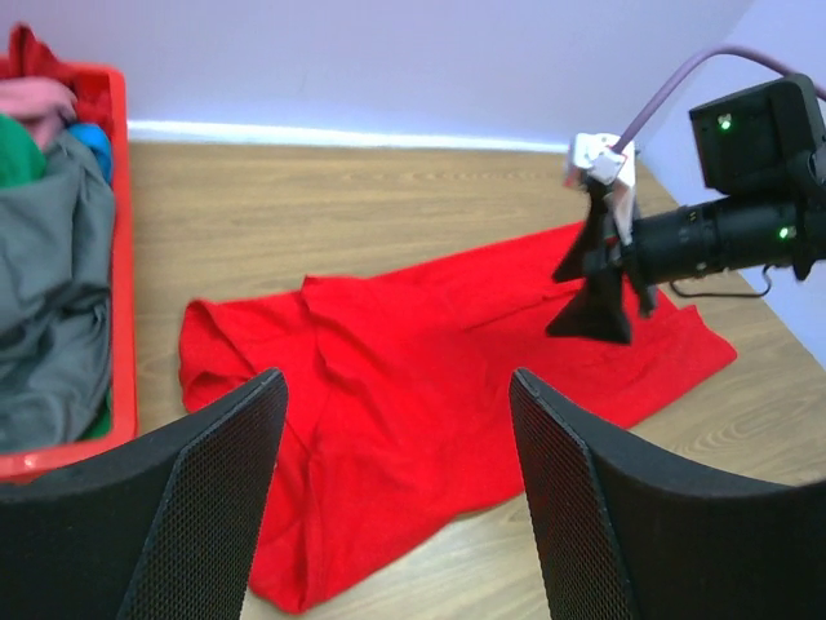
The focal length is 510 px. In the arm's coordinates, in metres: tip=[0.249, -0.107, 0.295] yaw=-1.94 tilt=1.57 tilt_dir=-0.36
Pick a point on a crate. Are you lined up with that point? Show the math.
Crate: pixel (18, 465)
Where the gripper would land if lowered vertically: (295, 585)
Gap right in the picture ≈ -0.172 m
Gap up in the picture ≈ 0.038 m
Picture right, in the arm's axes = (cos(yaw), sin(yaw)) = (cos(-1.94), sin(-1.94)) = (-0.361, -0.933)
Picture up, in the arm's axes = (-sin(yaw), cos(yaw)) = (0.933, -0.361)
Move = gap right * picture right + gap up * picture up = -0.172 * (-0.361, -0.933) + 0.038 * (0.933, -0.361) = (0.098, 0.147) m
Target = tip + move = (0.249, -0.107) + (0.098, 0.147) = (0.347, 0.040) m
Length of the move = sqrt(0.098^2 + 0.147^2) = 0.177 m
Lined up (within 0.02 m)? 0.177 >= 0.02, so no
